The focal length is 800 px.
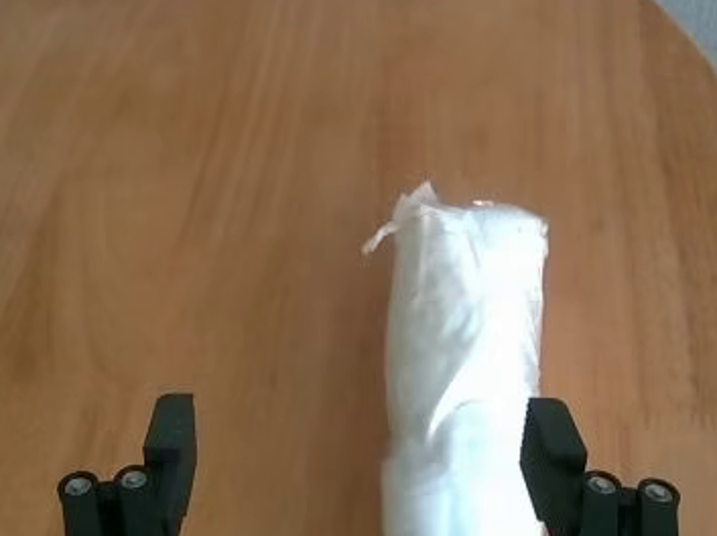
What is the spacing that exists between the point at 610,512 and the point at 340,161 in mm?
231

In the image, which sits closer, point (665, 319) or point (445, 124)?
point (665, 319)

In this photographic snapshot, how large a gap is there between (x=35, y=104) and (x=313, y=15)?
158mm

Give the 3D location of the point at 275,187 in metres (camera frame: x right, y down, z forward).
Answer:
(-0.036, -0.035, 0.347)

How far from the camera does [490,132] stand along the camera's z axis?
336 mm

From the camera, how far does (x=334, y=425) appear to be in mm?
282

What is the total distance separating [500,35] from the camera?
36.6 centimetres

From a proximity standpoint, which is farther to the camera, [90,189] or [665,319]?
[90,189]

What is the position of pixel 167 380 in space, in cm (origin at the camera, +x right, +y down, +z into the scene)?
(-7.3, 4.3, 30.6)

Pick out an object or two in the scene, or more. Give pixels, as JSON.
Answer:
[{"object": "sandbag", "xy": [464, 376]}]

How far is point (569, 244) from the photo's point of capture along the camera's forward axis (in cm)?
30.0

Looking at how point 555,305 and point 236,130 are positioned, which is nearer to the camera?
point 555,305

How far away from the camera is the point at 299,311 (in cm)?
30.9

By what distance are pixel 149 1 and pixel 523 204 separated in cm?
26.1

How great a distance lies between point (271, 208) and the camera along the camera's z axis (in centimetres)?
34.1

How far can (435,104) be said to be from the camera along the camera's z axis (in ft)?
1.156

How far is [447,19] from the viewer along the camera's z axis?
14.97 inches

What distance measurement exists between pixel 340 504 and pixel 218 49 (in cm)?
24.6
